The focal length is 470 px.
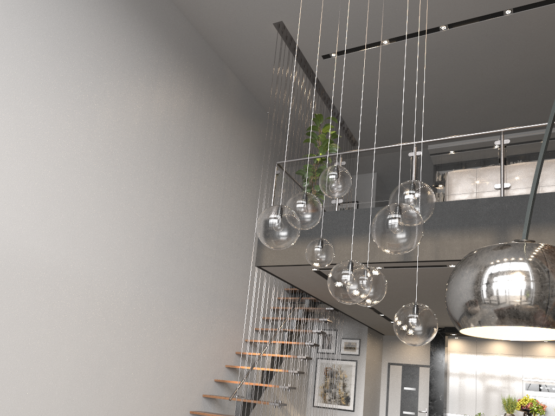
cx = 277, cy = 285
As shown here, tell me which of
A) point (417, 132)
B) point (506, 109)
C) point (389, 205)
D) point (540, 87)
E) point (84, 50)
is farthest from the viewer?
point (417, 132)

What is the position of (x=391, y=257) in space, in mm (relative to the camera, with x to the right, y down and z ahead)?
(1143, -278, 4775)

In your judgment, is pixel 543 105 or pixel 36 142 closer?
pixel 36 142

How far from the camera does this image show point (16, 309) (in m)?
4.14

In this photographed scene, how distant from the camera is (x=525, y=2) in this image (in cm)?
553

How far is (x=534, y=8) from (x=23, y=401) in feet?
22.8

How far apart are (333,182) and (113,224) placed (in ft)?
11.4

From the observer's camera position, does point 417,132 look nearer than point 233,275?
No

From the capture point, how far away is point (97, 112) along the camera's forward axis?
4961 mm

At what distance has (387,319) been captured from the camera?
8345 millimetres

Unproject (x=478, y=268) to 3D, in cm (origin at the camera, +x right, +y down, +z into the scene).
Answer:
(46, -4, 107)

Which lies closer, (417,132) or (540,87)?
(540,87)

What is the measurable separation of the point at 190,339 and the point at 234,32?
421 cm

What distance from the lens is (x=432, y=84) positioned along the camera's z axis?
7.11 meters

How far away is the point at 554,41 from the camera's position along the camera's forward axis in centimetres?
606

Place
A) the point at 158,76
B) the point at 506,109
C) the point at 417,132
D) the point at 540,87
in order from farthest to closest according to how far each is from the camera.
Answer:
the point at 417,132, the point at 506,109, the point at 540,87, the point at 158,76

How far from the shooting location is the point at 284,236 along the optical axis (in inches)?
95.0

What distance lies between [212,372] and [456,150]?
4.26 m

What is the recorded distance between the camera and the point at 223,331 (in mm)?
7008

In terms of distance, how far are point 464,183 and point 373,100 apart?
11.7 feet

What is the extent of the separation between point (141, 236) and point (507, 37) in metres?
5.25

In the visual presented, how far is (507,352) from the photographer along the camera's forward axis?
8360 millimetres

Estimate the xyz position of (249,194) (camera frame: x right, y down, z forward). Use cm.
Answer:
(-46, -147, 770)
